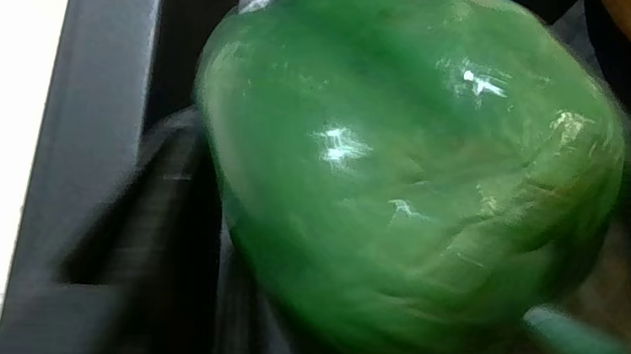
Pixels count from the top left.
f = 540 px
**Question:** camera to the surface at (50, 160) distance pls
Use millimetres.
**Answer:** 163

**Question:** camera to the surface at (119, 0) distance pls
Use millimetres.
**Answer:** 174

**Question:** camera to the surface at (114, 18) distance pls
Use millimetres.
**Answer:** 172

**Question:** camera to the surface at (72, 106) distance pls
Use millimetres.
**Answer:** 166

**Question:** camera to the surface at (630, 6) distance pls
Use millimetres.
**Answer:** 125

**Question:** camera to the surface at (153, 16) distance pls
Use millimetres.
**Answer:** 168

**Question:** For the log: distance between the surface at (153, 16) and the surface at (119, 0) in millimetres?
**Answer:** 15

